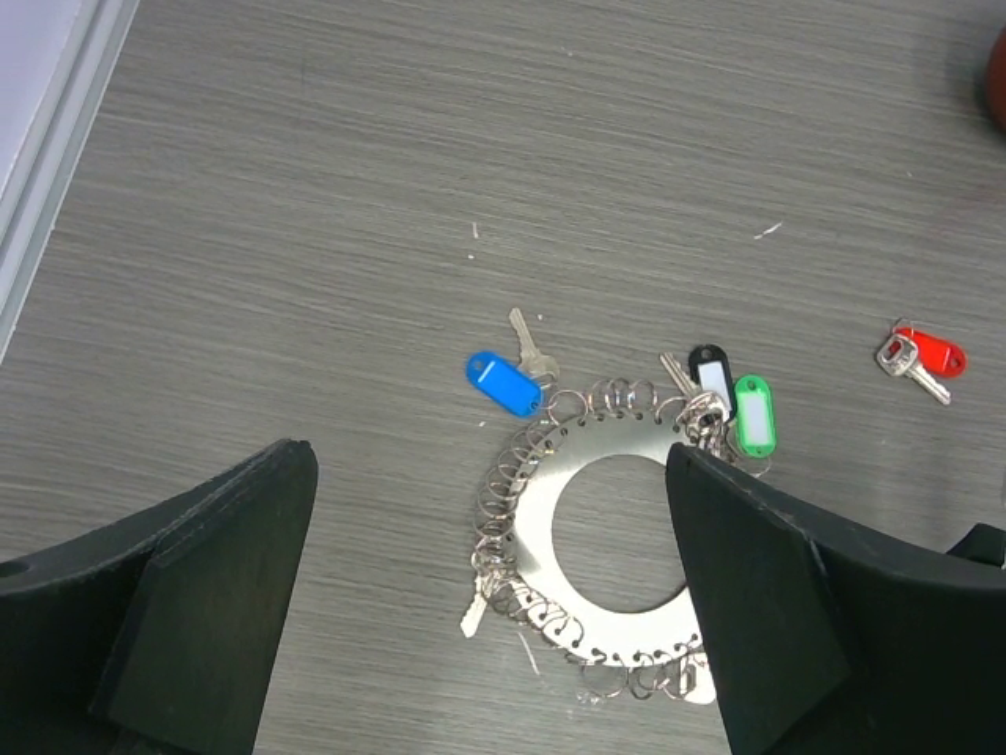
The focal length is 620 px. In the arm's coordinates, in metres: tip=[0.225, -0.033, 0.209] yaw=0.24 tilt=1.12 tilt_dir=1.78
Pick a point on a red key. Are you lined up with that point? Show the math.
Red key: pixel (940, 357)
Going straight down, the gripper lands at: (471, 500)
Error right in the image ≈ 0.287 m
Error up in the image ≈ 0.084 m
Image right, in the arm's axes = (cos(yaw), sin(yaw)) = (cos(0.24), sin(0.24)) = (0.971, 0.238)
Image up, in the arm's axes = (-sin(yaw), cos(yaw)) = (-0.238, 0.971)
Move = error right · image right + error up · image up = 0.287 · (0.971, 0.238) + 0.084 · (-0.238, 0.971) = (0.259, 0.150) m
Target = tip + move = (0.225, -0.033) + (0.259, 0.150) = (0.484, 0.117) m
Distance to move = √(0.259² + 0.150²) = 0.299 m
Lined up (within 0.02 m)? 0.299 ≥ 0.02, so no
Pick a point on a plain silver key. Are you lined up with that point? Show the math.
Plain silver key: pixel (899, 353)
Going straight down, the gripper lands at: (471, 500)
Error right in the image ≈ 0.261 m
Error up in the image ≈ 0.086 m
Image right, in the arm's axes = (cos(yaw), sin(yaw)) = (cos(0.24), sin(0.24)) = (0.971, 0.238)
Image up, in the arm's axes = (-sin(yaw), cos(yaw)) = (-0.238, 0.971)
Move = error right · image right + error up · image up = 0.261 · (0.971, 0.238) + 0.086 · (-0.238, 0.971) = (0.233, 0.146) m
Target = tip + move = (0.225, -0.033) + (0.233, 0.146) = (0.458, 0.113) m
Distance to move = √(0.233² + 0.146²) = 0.275 m
Lined up (within 0.02 m)? 0.275 ≥ 0.02, so no
